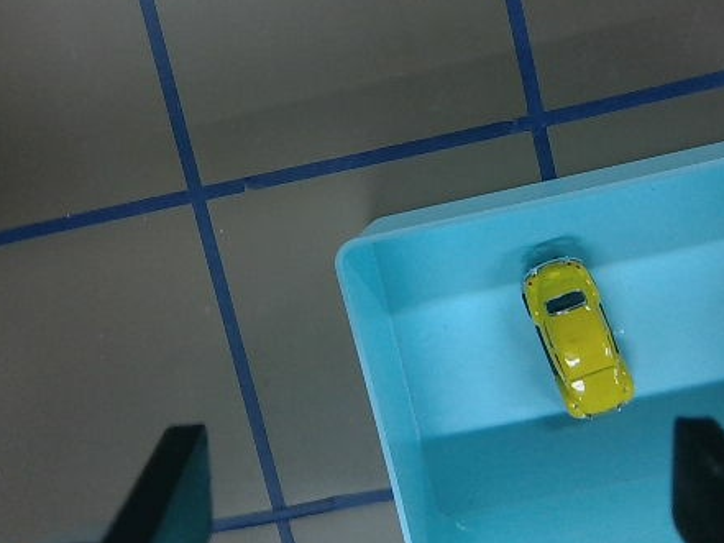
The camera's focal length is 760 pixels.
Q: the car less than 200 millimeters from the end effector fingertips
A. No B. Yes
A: A.
